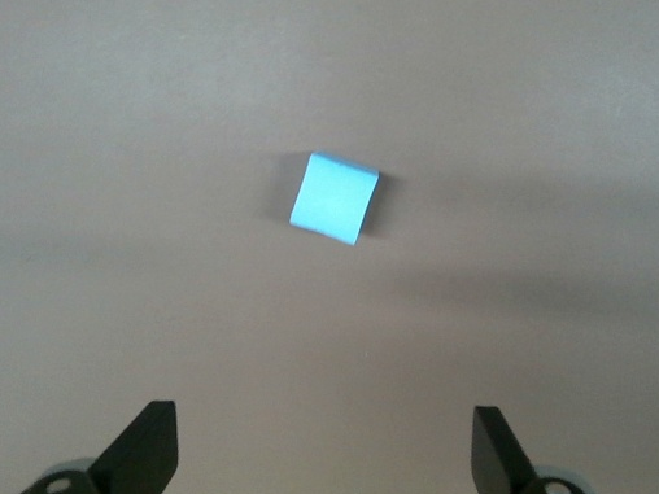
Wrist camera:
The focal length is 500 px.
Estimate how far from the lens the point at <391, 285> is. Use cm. About 49.7 cm.
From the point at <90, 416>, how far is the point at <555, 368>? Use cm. About 49.8 cm.
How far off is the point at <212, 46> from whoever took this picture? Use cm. About 46.3 cm.
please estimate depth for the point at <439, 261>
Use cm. About 48.7 cm.
